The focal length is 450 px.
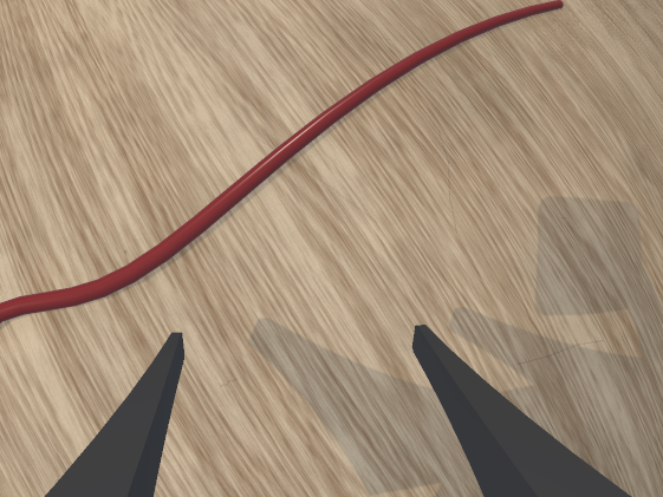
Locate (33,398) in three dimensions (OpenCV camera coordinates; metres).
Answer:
(-0.095, 0.050, 0.118)

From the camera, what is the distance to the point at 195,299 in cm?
14.2

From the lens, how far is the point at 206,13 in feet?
0.59

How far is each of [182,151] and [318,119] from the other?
5.3 cm

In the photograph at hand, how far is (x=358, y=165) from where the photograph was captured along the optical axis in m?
0.17

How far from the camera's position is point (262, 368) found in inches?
5.54

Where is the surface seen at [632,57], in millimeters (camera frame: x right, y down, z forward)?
(229, -138, 265)

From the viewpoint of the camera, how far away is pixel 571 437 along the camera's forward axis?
0.530 feet

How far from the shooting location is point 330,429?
0.14 m

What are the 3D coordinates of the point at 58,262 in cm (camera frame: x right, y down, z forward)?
(-9.2, 0.5, 13.3)

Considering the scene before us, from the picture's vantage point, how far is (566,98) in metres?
0.22

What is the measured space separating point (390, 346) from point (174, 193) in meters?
0.09

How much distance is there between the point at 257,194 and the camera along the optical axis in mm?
158

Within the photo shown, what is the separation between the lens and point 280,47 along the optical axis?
7.16 inches
